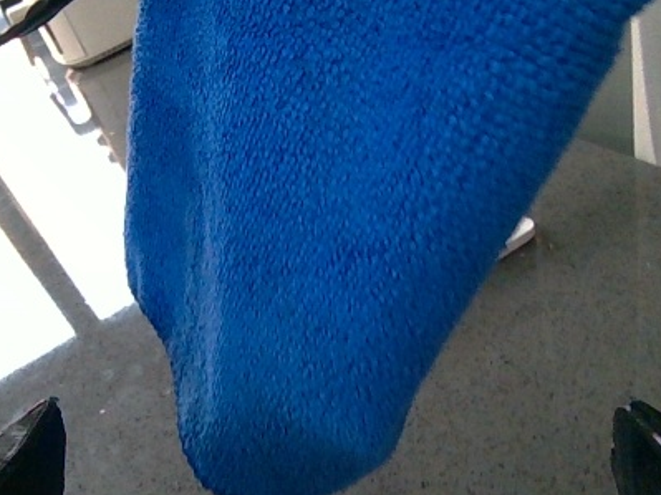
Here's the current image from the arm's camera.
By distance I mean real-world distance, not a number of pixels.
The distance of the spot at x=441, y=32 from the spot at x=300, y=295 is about six centimetres.
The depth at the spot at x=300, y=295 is thirteen centimetres.
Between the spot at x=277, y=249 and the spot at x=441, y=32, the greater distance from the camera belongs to the spot at x=277, y=249.
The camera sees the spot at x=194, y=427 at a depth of seventeen centimetres.
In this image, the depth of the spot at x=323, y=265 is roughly thirteen centimetres.
